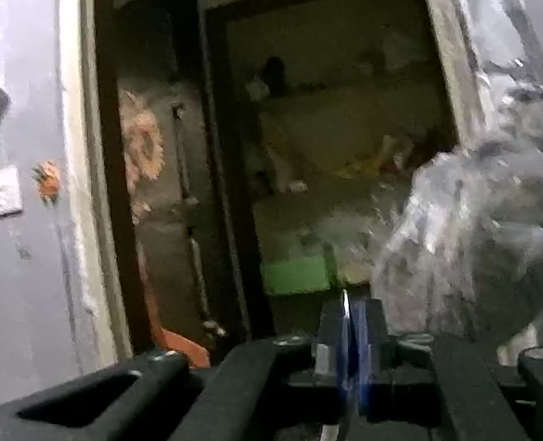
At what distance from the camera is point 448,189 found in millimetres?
631

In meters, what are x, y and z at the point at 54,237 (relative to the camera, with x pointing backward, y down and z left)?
(-1.069, 0.040, 0.427)

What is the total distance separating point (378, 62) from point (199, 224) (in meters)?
0.960

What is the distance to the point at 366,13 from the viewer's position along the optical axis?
2171mm

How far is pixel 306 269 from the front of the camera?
2.115 meters

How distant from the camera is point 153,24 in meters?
1.905

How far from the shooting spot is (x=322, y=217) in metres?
2.202

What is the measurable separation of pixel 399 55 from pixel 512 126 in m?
1.547

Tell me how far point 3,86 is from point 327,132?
53.38 inches

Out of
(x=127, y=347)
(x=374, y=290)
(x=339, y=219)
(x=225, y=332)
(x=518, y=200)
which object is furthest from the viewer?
(x=339, y=219)

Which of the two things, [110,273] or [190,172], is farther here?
[190,172]

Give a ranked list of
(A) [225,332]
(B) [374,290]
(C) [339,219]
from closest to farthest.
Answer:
(B) [374,290]
(A) [225,332]
(C) [339,219]

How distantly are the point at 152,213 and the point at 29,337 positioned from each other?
0.863 m

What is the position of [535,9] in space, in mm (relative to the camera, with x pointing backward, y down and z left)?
(-750, -314, -391)

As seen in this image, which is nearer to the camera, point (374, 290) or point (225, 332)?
point (374, 290)

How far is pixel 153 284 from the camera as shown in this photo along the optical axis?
1905 millimetres

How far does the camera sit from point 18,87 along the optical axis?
3.628ft

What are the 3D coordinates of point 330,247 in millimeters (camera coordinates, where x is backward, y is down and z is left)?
(-2193, 103, -225)

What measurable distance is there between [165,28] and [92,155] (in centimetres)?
96.6

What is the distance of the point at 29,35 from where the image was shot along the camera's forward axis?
1105mm

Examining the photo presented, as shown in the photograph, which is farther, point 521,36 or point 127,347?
point 127,347

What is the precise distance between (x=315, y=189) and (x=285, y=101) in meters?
0.375

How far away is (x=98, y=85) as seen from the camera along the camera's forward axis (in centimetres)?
112.9
